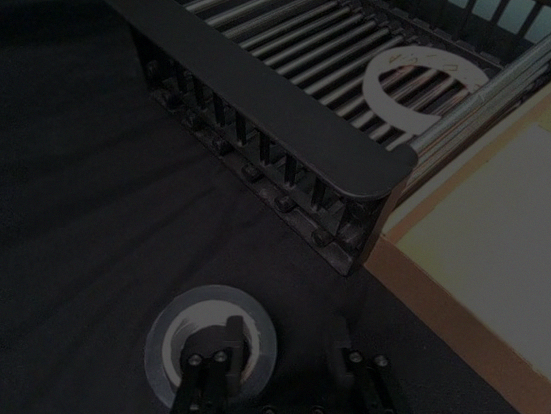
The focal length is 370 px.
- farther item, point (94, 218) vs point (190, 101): point (190, 101)
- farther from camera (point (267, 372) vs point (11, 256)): point (11, 256)
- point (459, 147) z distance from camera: 21.6 cm
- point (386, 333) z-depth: 19.3 cm
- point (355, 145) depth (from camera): 15.0 cm
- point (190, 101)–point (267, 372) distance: 18.9 cm
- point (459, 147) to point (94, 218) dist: 22.4 cm
